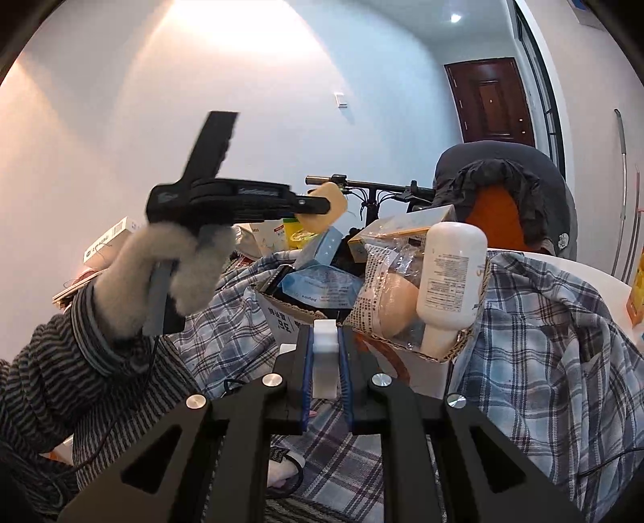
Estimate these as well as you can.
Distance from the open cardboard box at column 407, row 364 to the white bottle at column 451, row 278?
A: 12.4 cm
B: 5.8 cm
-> B
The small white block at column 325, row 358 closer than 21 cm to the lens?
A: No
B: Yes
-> B
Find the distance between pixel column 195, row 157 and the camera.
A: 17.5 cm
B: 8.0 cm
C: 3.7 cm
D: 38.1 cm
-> A
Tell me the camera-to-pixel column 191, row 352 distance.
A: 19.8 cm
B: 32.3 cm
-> B
